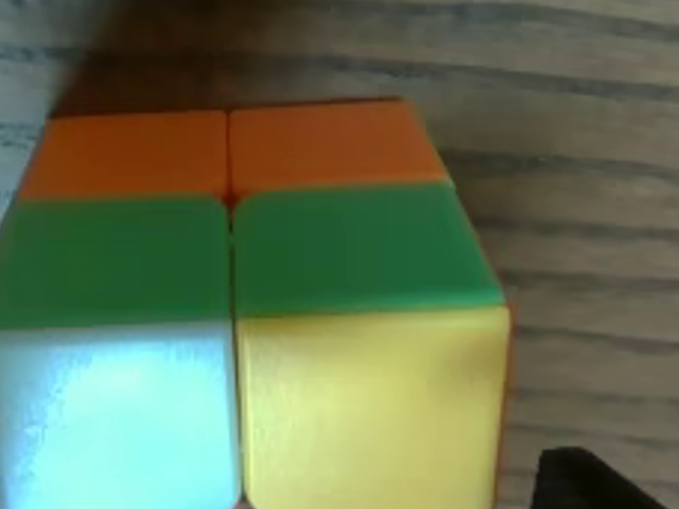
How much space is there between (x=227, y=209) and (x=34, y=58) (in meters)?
0.04

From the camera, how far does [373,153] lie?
11.2cm

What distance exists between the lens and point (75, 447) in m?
0.09

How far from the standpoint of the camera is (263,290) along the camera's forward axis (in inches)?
3.40

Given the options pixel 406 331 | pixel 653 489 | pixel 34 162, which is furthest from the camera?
pixel 653 489

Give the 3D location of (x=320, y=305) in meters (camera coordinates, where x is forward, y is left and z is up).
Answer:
(0.085, 0.002, -0.004)

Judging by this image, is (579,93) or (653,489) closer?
(579,93)

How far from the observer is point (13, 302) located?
0.272 feet

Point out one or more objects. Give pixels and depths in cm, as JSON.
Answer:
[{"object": "cube", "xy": [236, 397], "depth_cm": 8.6}]

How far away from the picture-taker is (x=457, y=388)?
9.0 centimetres

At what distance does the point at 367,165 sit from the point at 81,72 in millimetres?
43

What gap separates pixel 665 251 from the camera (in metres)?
0.15

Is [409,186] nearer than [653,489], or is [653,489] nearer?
[409,186]

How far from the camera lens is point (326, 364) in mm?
86

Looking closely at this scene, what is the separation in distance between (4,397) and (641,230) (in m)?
0.10

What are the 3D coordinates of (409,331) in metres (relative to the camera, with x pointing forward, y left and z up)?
(0.086, -0.006, -0.006)

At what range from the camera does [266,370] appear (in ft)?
0.28

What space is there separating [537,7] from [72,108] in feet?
0.21
